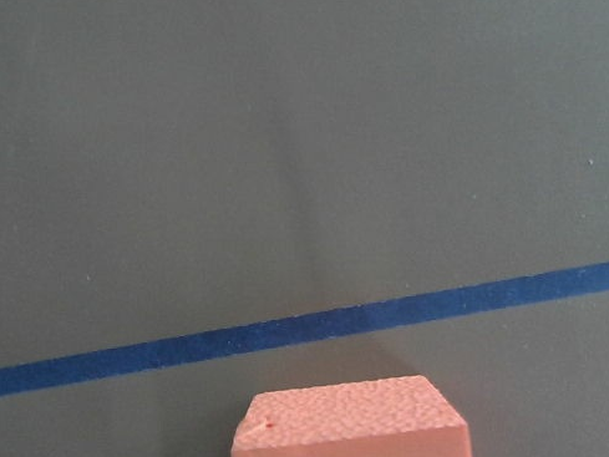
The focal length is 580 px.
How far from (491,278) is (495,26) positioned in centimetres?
9.0

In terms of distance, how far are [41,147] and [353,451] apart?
0.495ft

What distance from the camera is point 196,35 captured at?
0.686ft

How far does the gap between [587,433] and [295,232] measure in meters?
0.12

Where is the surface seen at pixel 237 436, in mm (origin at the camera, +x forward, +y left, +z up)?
(154, 18, -55)

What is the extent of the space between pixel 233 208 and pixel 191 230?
1.7cm

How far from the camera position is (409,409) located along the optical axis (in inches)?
6.32

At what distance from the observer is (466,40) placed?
0.21 meters

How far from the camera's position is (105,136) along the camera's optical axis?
0.21 m

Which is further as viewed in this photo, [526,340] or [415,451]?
[526,340]

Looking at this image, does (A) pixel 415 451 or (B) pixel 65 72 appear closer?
(A) pixel 415 451

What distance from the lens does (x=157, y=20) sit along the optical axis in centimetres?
21.0

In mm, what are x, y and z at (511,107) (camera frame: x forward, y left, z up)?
(204, -73, 43)

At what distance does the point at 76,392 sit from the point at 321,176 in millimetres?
114

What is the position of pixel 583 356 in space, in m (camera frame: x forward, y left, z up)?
(0.198, -0.097, -0.045)

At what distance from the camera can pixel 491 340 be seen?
19.9cm

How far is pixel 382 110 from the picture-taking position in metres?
0.20

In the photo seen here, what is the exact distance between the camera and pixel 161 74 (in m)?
0.21

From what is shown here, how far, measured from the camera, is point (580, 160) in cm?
20.2

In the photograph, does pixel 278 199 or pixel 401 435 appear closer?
pixel 401 435

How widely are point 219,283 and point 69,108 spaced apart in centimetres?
8.3
